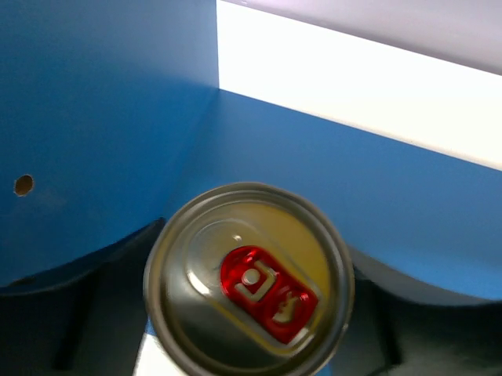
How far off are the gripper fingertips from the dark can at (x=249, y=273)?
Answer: The dark can at (x=249, y=273) is 7.6 centimeters away.
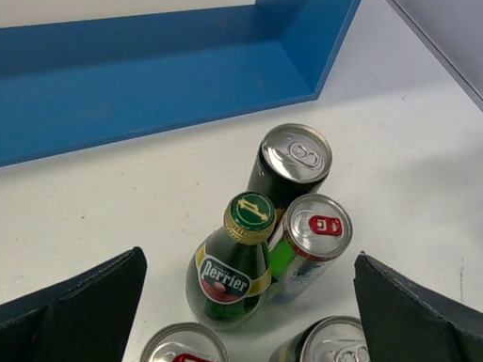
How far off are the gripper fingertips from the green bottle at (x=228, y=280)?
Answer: The green bottle at (x=228, y=280) is 9.7 centimeters away.
